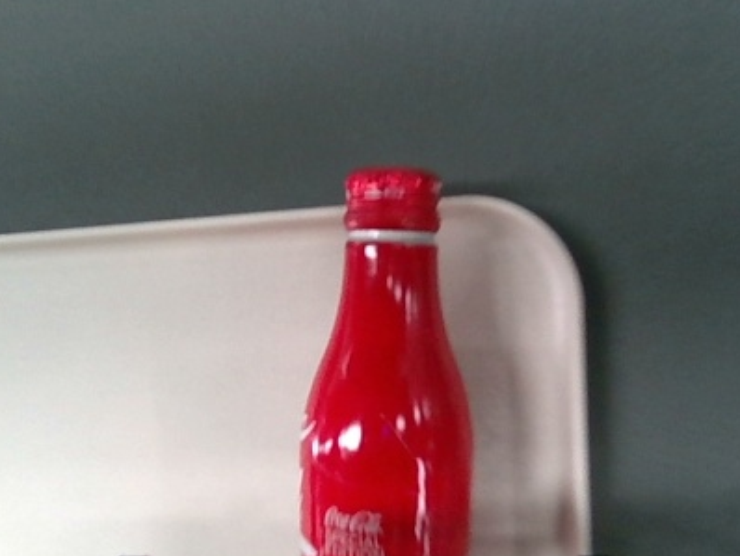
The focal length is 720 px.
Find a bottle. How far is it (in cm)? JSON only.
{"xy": [387, 430], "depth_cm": 20.1}
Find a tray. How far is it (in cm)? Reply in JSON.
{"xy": [32, 408], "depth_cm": 29.9}
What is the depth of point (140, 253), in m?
0.283
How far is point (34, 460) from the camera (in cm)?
29.9
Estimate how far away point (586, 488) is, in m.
0.240
